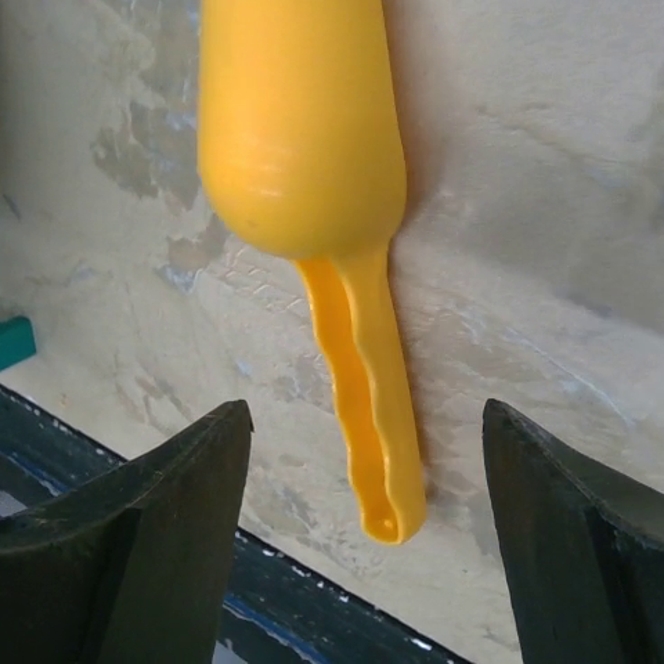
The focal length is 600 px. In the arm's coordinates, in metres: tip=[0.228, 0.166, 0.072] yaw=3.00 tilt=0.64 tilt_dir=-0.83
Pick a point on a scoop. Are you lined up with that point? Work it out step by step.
Scoop: at (302, 159)
Going straight down, the gripper lands at: (464, 346)
Gap right in the picture ≈ -0.032 m
Gap up in the picture ≈ 0.064 m
Picture right, in the arm's axes = (cos(yaw), sin(yaw)) = (cos(3.00), sin(3.00)) = (-0.990, 0.141)
Picture up, in the arm's axes = (-sin(yaw), cos(yaw)) = (-0.141, -0.990)
Move = gap right * picture right + gap up * picture up = -0.032 * (-0.990, 0.141) + 0.064 * (-0.141, -0.990) = (0.023, -0.068) m
Goal = tip + move = (0.228, 0.166) + (0.023, -0.068) = (0.251, 0.098) m
Distance to move = sqrt(0.023^2 + (-0.068)^2) = 0.072 m
Lined up (within 0.02 m)? 0.072 >= 0.02, so no
